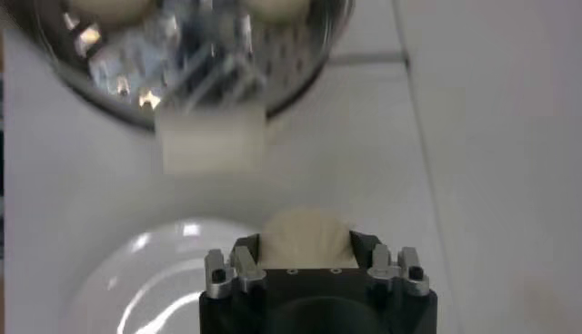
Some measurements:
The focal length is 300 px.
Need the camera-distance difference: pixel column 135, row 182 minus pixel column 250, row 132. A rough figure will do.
about 16 cm
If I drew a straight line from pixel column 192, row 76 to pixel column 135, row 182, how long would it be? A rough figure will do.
about 19 cm
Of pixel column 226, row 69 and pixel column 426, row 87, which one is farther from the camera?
pixel column 426, row 87
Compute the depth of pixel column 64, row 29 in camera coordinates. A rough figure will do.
about 27 cm
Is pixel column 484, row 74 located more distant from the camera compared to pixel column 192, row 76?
yep
